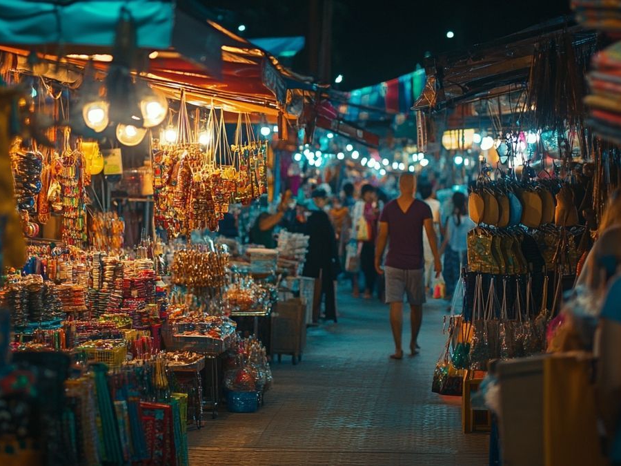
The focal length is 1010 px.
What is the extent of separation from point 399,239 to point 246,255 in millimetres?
1925

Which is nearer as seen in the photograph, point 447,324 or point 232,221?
point 447,324

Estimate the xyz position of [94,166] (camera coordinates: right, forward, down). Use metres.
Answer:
(-1.94, 9.02, -0.60)

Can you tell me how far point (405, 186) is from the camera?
463 inches

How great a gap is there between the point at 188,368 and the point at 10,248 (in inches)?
163

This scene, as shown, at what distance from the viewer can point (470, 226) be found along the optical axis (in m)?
17.3

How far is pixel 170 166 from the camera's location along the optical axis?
9603 mm

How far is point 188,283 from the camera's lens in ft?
31.0

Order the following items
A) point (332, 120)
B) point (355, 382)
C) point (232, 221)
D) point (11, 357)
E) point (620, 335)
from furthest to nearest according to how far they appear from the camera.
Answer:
point (232, 221), point (332, 120), point (355, 382), point (11, 357), point (620, 335)

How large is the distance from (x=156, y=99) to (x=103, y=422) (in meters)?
2.87

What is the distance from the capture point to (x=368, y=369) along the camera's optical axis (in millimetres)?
11119

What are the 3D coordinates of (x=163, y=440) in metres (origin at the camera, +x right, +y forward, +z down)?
(-0.90, 6.19, 1.28)

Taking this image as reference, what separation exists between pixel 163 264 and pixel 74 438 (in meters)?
5.28

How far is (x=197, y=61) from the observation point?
5257 millimetres

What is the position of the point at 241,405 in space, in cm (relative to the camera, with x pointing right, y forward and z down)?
(-60, 883, 151)

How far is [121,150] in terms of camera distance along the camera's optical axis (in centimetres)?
997

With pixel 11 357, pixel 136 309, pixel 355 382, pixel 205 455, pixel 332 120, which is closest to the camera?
pixel 11 357

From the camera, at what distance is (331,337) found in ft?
45.6

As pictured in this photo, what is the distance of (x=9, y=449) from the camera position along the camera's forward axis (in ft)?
13.7

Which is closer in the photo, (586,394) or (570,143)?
(586,394)

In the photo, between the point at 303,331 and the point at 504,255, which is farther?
the point at 303,331

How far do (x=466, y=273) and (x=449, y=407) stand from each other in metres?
1.41

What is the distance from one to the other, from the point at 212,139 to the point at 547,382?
22.9 feet
